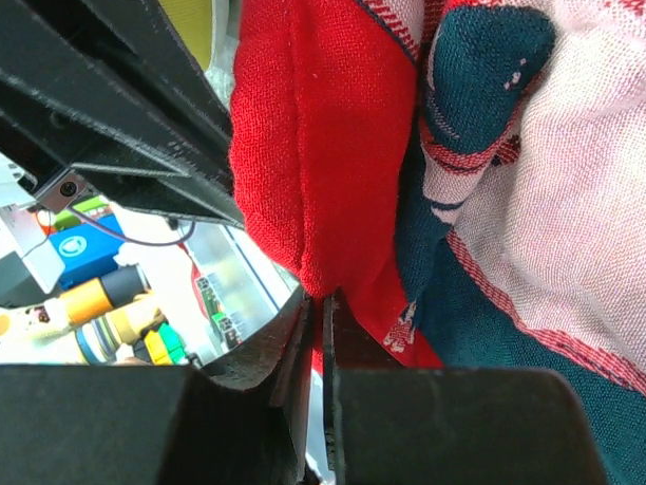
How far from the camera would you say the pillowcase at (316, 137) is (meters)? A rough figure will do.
It's about 0.11 m away.
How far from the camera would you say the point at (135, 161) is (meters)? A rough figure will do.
It's about 0.13 m away.
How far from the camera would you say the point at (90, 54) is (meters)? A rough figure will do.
It's about 0.11 m away.
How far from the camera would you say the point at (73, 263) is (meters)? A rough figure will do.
It's about 2.68 m away.
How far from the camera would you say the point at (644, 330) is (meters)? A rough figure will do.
It's about 0.11 m away.
